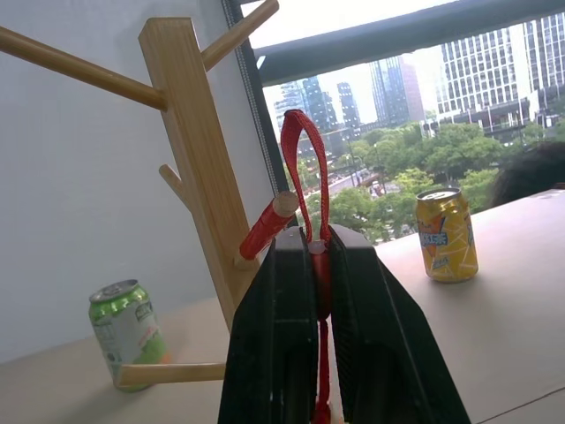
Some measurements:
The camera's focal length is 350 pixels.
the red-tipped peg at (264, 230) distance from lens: 14 centimeters
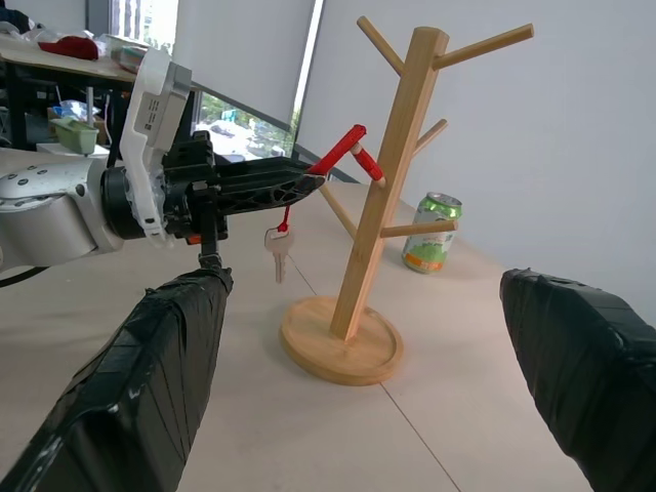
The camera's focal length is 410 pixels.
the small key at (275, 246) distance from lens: 33 centimeters
